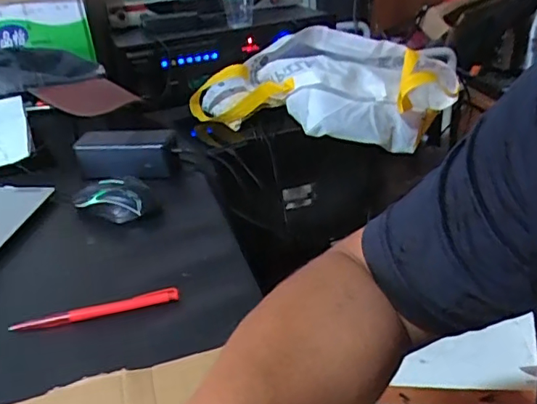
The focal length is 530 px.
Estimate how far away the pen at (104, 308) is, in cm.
46.0
